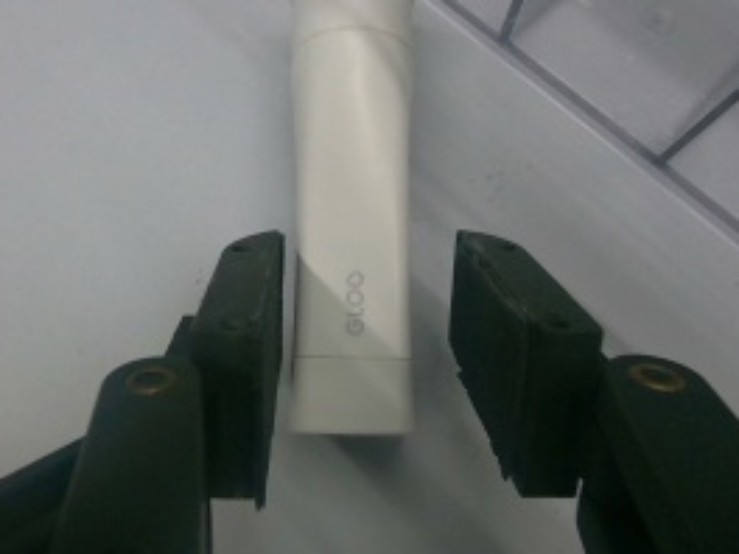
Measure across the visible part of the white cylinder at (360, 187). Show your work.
True size ≈ 1.8 cm
Edge pixels: (298, 187), (407, 187)
Apparent size = 407 − 298 = 109 px
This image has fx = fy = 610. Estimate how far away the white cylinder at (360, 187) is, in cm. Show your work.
Depth = focal length × true size ÷ apparent size = 610 × 1.8 ÷ 109 = 10.1 cm
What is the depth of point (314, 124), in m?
0.108
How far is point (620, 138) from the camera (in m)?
0.126
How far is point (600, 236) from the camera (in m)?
0.121
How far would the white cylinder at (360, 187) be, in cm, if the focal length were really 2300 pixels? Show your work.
Depth = focal length × true size ÷ apparent size = 2300 × 1.8 ÷ 109 = 38.0 cm
